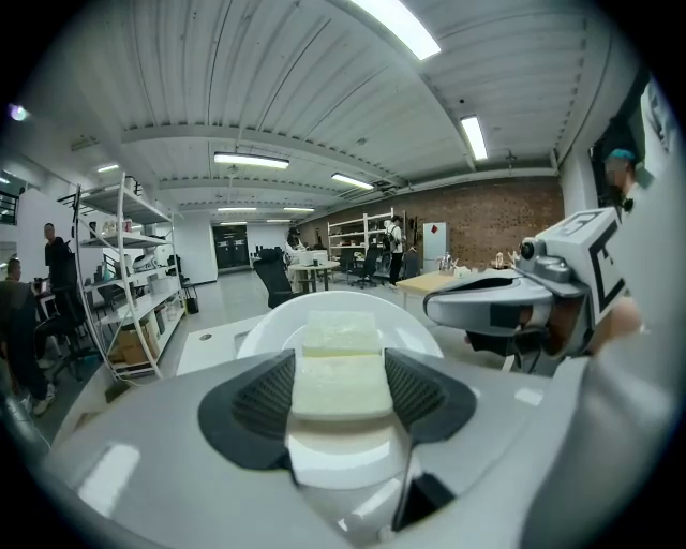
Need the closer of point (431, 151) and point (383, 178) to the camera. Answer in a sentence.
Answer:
It looks like point (431, 151) is nearer.
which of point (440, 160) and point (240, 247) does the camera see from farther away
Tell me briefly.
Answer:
Point (240, 247).
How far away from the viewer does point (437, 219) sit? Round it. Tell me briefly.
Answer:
Approximately 3.2 m.
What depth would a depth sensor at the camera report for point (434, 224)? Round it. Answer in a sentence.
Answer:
I'd say 2.9 m.
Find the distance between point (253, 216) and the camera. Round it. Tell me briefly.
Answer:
Roughly 4.8 m from the viewpoint.
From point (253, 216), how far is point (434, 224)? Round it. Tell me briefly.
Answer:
Just about 5.2 m.
